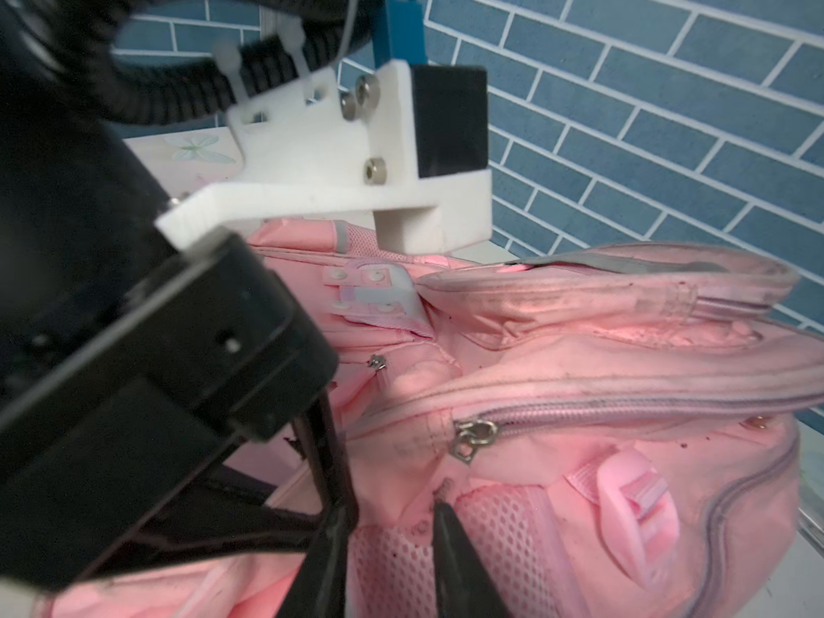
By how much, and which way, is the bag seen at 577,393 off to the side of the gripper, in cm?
Estimate: 7.7 cm to the right.
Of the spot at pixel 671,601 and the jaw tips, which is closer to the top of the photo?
The jaw tips are nearer the top of the photo than the spot at pixel 671,601.
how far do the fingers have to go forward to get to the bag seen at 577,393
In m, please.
0.048 m more.
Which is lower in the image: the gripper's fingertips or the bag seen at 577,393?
In the image, the gripper's fingertips appear lower than the bag seen at 577,393.
